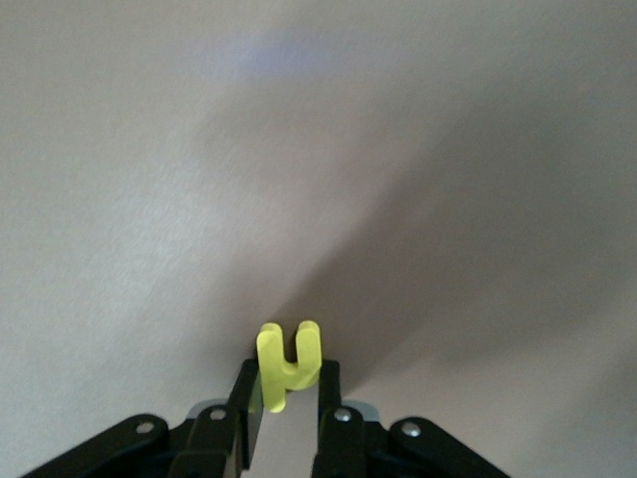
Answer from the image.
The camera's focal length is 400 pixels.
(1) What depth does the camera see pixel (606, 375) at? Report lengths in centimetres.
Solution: 16.1 cm
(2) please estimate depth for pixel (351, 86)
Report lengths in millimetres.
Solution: 141 mm
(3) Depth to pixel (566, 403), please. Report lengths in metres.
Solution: 0.164 m
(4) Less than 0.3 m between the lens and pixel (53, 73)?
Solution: yes
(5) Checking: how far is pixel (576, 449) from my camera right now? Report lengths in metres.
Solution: 0.169 m
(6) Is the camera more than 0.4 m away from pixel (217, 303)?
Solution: no
